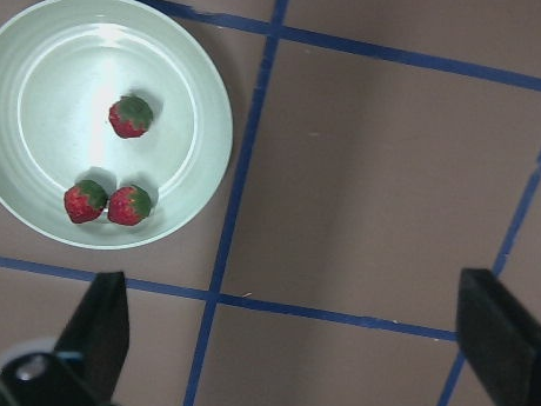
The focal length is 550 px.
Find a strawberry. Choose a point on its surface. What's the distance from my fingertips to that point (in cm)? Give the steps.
Where the fingertips would meet: pixel (291, 281), depth ≈ 15.9 cm
Strawberry: pixel (86, 197), depth ≈ 42.7 cm
Ahead = object depth − fingertip depth = 42.7 − 15.9 = 26.8 cm
Right of the fingertips ≈ -13.9 cm
Down from the fingertips ≈ 0.0 cm
Distance = √(ahead² + right² + down²) = √(26.8² + (-13.9)² + 0.0²) = 30.2 cm
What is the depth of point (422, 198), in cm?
45.7
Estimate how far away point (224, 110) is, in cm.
41.4
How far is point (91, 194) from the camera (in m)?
0.429
